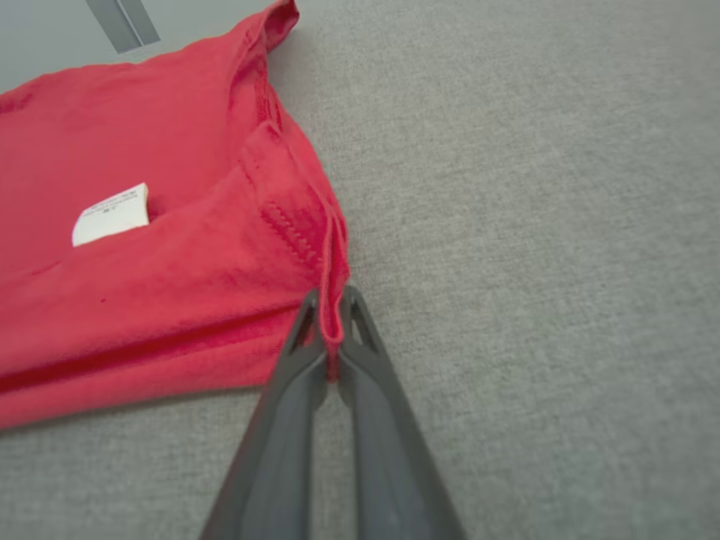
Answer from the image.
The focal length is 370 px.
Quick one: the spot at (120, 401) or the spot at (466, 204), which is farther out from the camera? spot at (466, 204)
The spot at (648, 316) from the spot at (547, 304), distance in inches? 1.0
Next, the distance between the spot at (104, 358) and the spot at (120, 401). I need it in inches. 0.6
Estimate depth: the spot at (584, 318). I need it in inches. 4.4
